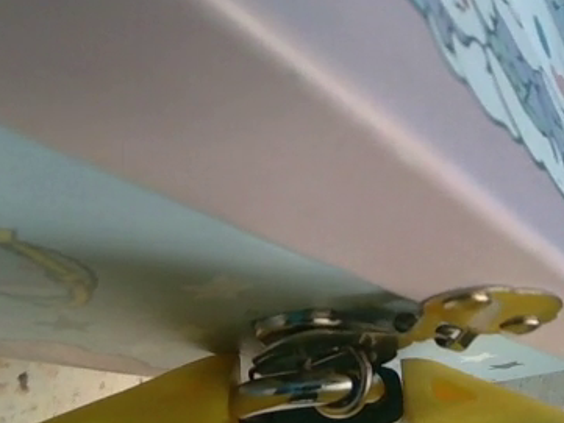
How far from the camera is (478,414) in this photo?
0.073m

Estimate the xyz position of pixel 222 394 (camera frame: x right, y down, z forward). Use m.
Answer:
(-0.008, 0.023, 0.081)

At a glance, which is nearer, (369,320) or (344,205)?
(344,205)

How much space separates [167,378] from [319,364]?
0.020 m

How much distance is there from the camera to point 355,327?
3.28 inches

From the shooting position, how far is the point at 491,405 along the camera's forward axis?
0.075 metres

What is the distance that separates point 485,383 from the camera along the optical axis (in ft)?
0.265

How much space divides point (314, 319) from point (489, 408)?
0.080 feet

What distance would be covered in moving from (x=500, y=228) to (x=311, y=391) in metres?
0.035

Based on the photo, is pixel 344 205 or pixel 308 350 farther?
pixel 308 350

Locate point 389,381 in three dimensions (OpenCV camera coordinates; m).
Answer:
(0.015, 0.024, 0.088)

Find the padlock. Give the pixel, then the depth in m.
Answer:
(308, 384), 0.082 m

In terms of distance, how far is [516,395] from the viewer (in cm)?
7.7

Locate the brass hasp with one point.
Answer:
[485,311]

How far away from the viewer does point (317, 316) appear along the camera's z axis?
83mm

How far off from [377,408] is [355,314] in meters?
0.015

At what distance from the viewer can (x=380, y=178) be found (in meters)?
0.053

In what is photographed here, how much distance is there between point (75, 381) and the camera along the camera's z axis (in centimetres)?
12.9
